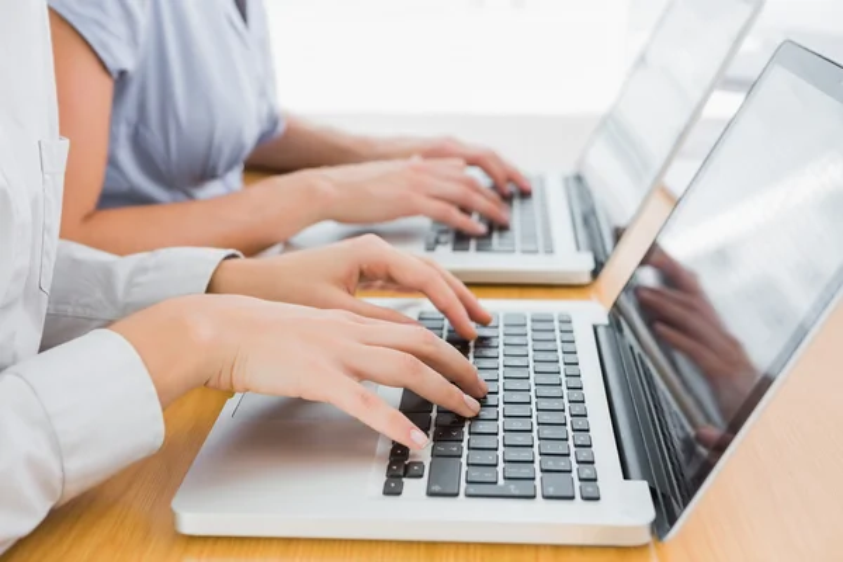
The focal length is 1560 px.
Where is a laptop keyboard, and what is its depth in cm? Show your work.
Pixel: (507, 419)
Opposite edges: (443, 495), (572, 326)
Size in the image = √((572 - 443)² + (495 - 326)²) = 213 px
Actual size ≈ 12.0 cm
Depth = focal length · actual size / size in the image = 1560 · 12.0 / 213 = 87.9 cm
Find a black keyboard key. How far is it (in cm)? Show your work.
Pixel: (502, 489)
Opposite edges: (465, 491), (534, 489)
Size in the image = √((534 - 465)² + (491 - 489)²) = 69 px
Actual size ≈ 3.6 cm
Depth = focal length · actual size / size in the image = 1560 · 3.6 / 69 = 81.4 cm
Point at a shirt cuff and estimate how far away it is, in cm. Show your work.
Pixel: (96, 406)
Opposite edges: (77, 339), (114, 472)
Size in the image = √((114 - 77)² + (472 - 339)²) = 138 px
Actual size ≈ 7.5 cm
Depth = focal length · actual size / size in the image = 1560 · 7.5 / 138 = 84.8 cm
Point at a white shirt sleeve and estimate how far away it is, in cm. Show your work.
Pixel: (120, 285)
Opposite edges: (48, 305), (238, 253)
Size in the image = √((238 - 48)² + (305 - 253)²) = 197 px
Actual size ≈ 13.0 cm
Depth = focal length · actual size / size in the image = 1560 · 13.0 / 197 = 102.9 cm
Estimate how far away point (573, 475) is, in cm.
83.3
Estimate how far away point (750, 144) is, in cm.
98.8
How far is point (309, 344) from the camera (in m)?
0.882
